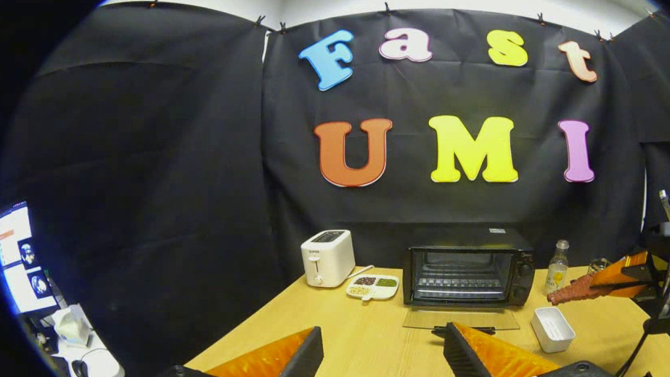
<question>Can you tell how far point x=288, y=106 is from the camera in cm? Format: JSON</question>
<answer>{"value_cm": 103.9}</answer>
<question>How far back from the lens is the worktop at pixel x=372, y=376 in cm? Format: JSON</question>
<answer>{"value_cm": 34.2}</answer>
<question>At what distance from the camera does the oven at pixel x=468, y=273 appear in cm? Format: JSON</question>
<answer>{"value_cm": 63.3}</answer>
